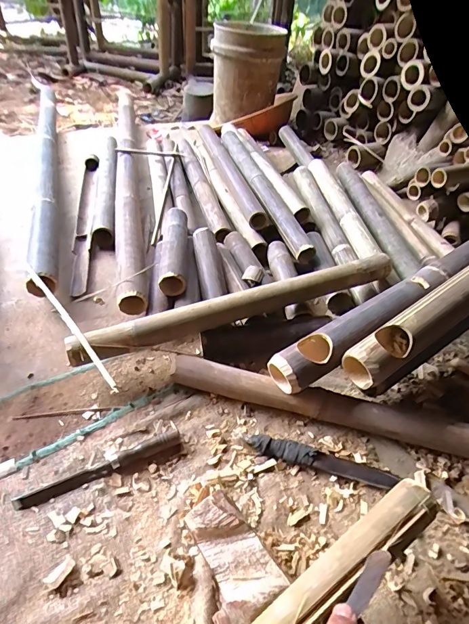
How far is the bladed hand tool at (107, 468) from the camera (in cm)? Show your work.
Opposite edges: (13, 507), (181, 440)
True span across the line of sight ≈ 27.3 cm
Apparent span = √((181 − 13)² + (507 − 440)²) = 181 px
Focal length ≈ 390 px
Distance from the camera = focal length × true span ÷ apparent span = 390 × 27.3 ÷ 181 = 58.8 cm
